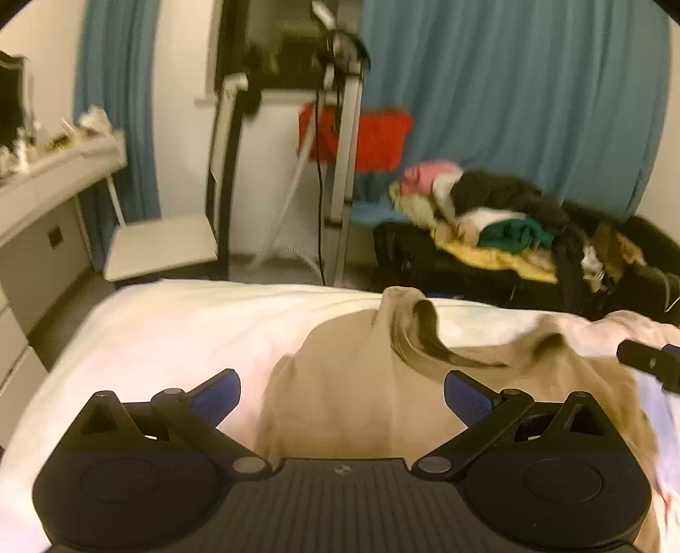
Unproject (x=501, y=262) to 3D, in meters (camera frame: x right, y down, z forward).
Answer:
(0.487, -0.105, 0.885)

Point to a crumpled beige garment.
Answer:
(361, 383)

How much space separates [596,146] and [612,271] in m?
0.701

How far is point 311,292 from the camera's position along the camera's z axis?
0.337 m

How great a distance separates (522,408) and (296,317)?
23.7 centimetres

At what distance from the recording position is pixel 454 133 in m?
1.161

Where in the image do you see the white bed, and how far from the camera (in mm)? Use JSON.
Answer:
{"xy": [179, 323], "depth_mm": 269}

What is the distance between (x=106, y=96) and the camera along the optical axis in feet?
3.285

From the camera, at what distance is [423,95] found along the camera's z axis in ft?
3.510

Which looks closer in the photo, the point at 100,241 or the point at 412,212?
the point at 412,212

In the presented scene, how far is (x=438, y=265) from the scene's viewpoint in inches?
35.69

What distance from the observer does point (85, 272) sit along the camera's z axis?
134.8cm

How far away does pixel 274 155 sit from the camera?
129.8cm

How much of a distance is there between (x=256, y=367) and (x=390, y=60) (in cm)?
123.9

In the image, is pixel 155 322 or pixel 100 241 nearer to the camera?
pixel 155 322

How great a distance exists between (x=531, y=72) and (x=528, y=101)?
0.147 meters

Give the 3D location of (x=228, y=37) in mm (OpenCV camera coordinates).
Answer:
(-522, -1185, 1016)

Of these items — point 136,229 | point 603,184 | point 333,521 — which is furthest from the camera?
point 603,184

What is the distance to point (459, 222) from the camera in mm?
938
